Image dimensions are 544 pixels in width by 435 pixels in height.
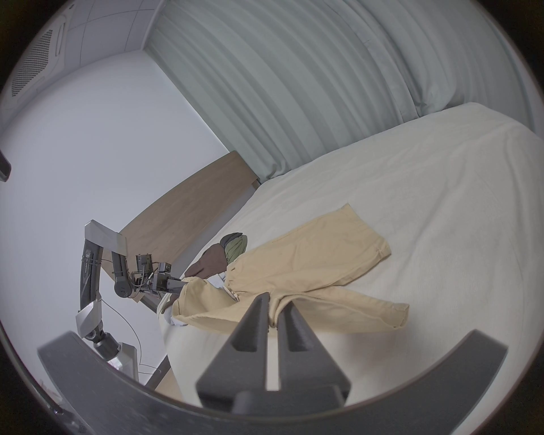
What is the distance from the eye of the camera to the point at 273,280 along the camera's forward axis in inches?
12.34

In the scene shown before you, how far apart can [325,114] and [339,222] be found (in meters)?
0.933

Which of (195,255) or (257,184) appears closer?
(195,255)

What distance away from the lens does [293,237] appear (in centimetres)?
44.0

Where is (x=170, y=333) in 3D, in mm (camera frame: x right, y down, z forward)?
(-392, 451, 411)

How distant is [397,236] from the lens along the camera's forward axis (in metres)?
0.235

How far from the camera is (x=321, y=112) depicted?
880 mm

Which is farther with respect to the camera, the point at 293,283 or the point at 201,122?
the point at 201,122

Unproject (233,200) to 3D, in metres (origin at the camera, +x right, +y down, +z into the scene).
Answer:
(-0.345, -0.157, 1.314)

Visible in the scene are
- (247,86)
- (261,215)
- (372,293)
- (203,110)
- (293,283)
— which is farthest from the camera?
(203,110)

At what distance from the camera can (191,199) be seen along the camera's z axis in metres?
1.074

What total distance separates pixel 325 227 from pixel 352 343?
27.6 centimetres

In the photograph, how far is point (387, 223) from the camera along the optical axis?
0.276m

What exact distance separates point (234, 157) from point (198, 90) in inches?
31.19

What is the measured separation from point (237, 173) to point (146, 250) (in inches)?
40.39

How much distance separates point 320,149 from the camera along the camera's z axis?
43.32 inches

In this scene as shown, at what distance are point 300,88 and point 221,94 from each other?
0.718 metres

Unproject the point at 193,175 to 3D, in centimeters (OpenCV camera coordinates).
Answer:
(-64.9, -35.5, 112.1)

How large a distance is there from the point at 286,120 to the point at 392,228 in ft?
3.689

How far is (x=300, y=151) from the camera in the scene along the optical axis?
46.84 inches

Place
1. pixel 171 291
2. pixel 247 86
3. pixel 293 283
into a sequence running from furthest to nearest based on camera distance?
pixel 247 86 > pixel 171 291 > pixel 293 283

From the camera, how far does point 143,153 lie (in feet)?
2.959

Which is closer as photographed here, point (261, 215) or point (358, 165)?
point (358, 165)
